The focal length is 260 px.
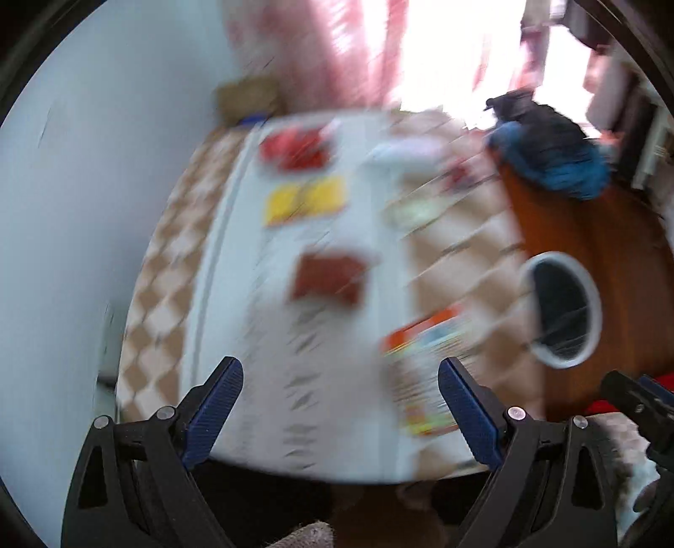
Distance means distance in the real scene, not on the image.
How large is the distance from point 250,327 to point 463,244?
0.267m

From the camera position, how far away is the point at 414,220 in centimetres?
30.0

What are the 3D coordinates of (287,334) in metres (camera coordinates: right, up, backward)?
(-0.054, -0.052, -0.269)

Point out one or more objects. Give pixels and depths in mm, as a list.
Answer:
- colourful snack bag (426, 371): 218 mm
- dark red packet (329, 280): 282 mm
- tabletop (252, 358): 262 mm
- red wrapper (294, 150): 317 mm
- yellow packet (305, 200): 335 mm

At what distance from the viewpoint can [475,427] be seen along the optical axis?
0.234 feet

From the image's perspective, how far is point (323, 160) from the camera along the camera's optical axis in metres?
0.331

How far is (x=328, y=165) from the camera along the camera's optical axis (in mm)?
343

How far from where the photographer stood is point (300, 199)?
337 mm

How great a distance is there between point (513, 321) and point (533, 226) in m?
0.790

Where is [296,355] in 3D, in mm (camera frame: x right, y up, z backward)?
(-44, -73, -259)

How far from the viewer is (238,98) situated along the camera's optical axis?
2.815 feet

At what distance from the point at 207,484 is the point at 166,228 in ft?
1.285

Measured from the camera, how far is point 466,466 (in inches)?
7.51

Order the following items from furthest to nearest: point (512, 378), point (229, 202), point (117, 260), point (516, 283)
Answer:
point (117, 260)
point (229, 202)
point (516, 283)
point (512, 378)

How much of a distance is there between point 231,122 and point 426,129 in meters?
1.011

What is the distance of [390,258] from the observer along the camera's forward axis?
0.288 metres

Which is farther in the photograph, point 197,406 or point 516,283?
point 516,283

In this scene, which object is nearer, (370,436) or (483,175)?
(370,436)
